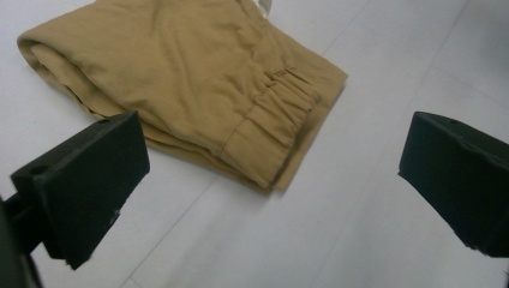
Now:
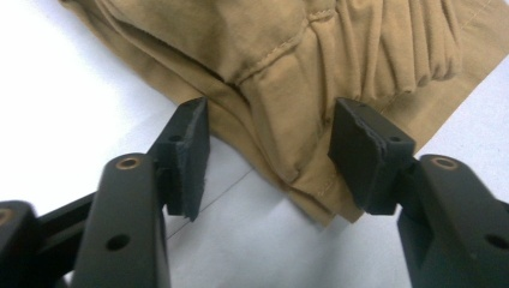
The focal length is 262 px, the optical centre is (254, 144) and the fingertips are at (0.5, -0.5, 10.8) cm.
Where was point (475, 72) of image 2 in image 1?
[327, 103]
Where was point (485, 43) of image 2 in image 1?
[328, 86]
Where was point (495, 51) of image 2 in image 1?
[334, 89]
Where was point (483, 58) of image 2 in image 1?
[329, 94]
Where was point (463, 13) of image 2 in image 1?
[315, 74]
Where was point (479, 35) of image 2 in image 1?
[324, 83]
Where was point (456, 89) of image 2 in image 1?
[321, 112]
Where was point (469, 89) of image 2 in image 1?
[327, 112]
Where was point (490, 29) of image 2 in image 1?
[329, 79]
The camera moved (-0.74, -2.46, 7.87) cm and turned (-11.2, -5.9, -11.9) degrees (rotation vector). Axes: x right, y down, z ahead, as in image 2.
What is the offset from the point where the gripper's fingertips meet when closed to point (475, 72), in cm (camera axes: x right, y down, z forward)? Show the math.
In image 1: (327, 103)
Lens distortion: small
Corrected for the turn = (327, 103) rotated by (11.2, 5.9, 11.9) degrees = (374, 67)
Parallax in x = 374 − 475 = -101 px
Pixels from centre = 374 − 254 = 120 px
Depth = (focal length × move right − pixels from centre × move ahead) ÷ parallax = (262 × (-0.74) − 120 × 7.87) ÷ (-101) = (-193.88 − 944.4) ÷ (-101) = -1138.28 ÷ (-101) = 11.3 cm
Right of the camera ≈ 9.7 cm
Down from the camera ≈ -3.1 cm
From the fingertips = (right, down, depth) − fingertips = (9.7, -3.1, 11.3) − (0.5, -0.5, 10.8) = (9.2, -2.6, 0.5) cm
Between the fingers? no
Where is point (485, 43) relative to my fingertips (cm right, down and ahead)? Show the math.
In image 1: (328, 86)
Lens distortion: small
Corrected for the turn = (328, 86) rotated by (11.2, 5.9, 11.9) degrees = (381, 48)
Parallax in x = 381 − 485 = -104 px
Pixels from centre = 381 − 254 = 127 px
Depth = (focal length × move right − pixels from centre × move ahead) ÷ parallax = (262 × (-0.74) − 127 × 7.87) ÷ (-104) = (-193.88 − 999.49) ÷ (-104) = -1193.37 ÷ (-104) = 11.5 cm
Right of the camera ≈ 10.3 cm
Down from the camera ≈ -4.4 cm
From the fingertips = (right, down, depth) − fingertips = (10.3, -4.4, 11.5) − (0.5, -0.5, 10.8) = (9.8, -3.9, 0.7) cm
Between the fingers? no
